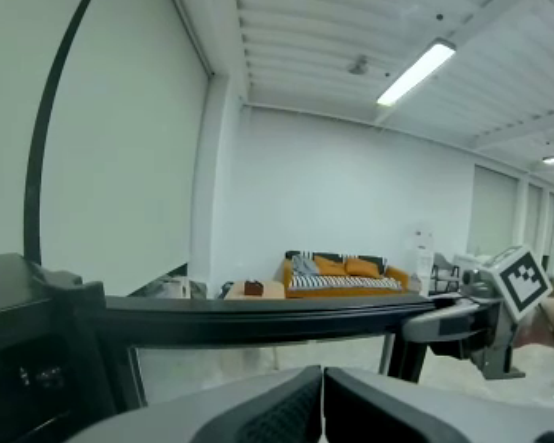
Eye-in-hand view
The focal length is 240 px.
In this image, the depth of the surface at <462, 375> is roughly 138.7 cm.
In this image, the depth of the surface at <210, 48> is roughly 204.0 cm.
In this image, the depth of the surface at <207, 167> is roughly 253.2 cm.
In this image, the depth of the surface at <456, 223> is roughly 368.3 cm.
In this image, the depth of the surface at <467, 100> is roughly 246.1 cm.
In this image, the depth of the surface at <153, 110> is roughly 153.5 cm.
